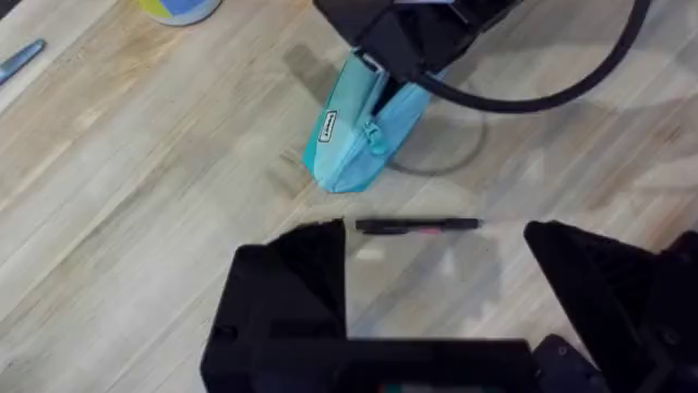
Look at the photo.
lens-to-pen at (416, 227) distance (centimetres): 42
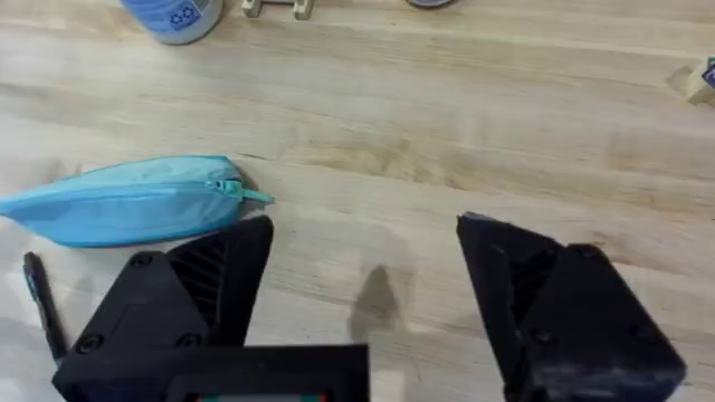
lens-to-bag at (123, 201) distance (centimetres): 37
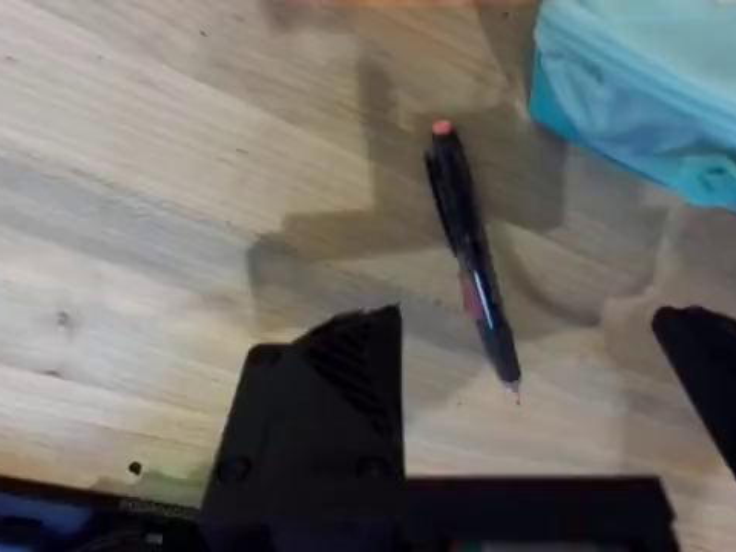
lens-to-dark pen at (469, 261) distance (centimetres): 24
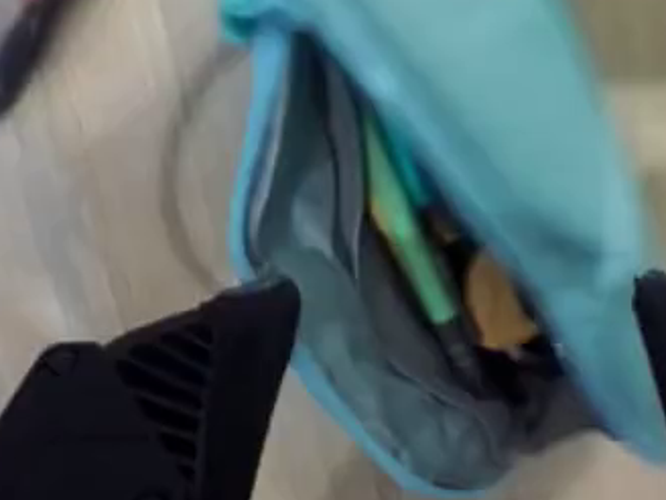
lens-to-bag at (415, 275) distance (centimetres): 26
